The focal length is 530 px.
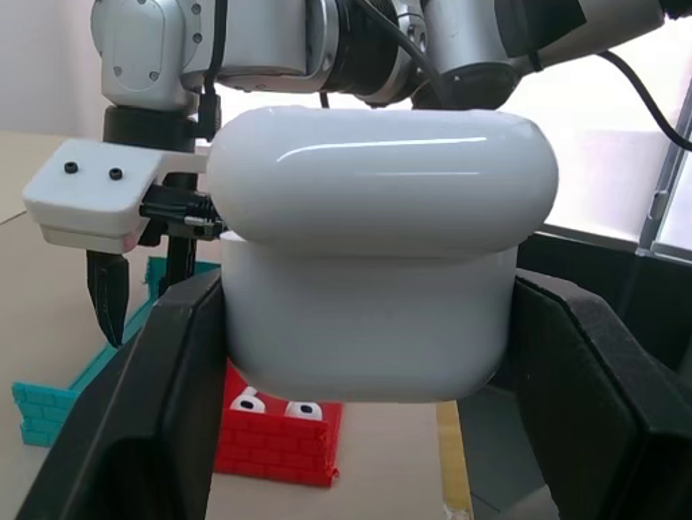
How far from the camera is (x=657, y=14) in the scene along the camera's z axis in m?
0.285

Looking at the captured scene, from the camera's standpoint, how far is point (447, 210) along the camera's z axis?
7.3 centimetres

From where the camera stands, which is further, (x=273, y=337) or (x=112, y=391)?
(x=273, y=337)

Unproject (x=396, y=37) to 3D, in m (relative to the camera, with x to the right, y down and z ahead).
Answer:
(0.029, -0.131, 0.308)

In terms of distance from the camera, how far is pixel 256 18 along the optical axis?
257 mm

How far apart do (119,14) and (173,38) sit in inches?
1.06

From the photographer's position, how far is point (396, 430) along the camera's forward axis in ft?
0.863

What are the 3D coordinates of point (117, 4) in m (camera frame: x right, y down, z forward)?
(-0.109, -0.122, 0.238)

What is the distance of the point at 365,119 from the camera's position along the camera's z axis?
0.074 meters

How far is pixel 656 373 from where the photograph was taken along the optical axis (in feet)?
0.213

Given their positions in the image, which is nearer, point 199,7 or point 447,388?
point 447,388

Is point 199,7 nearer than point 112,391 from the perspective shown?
No

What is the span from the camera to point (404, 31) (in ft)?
1.020

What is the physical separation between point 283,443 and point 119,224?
113 mm

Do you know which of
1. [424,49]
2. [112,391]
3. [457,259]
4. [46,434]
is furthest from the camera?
[424,49]

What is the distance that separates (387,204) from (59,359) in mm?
277

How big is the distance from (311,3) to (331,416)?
8.65 inches

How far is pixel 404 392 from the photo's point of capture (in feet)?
0.292

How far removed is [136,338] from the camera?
0.072 metres

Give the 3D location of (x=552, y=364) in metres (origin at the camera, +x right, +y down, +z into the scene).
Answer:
(0.030, 0.015, 0.077)

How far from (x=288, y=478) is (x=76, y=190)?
149mm

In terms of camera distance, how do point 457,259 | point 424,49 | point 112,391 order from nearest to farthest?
point 112,391
point 457,259
point 424,49
